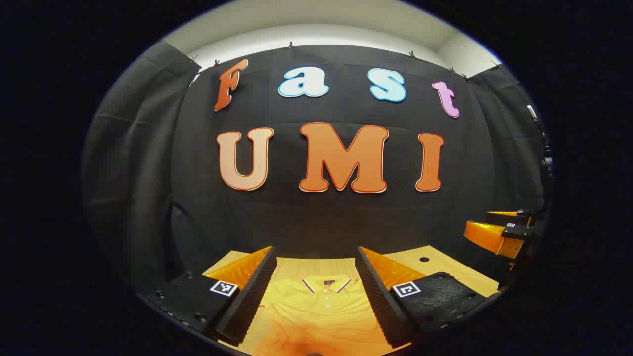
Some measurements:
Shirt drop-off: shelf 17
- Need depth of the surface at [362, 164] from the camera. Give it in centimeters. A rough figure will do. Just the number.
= 64
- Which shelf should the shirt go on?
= The shirt should go on shelf 17.
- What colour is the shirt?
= Yellow
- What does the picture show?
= A fisheye view of a gripper over a polo shirt on a wooden table, with large letters spelling "Fast UMI" on a dark backdrop behind.
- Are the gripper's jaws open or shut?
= Open
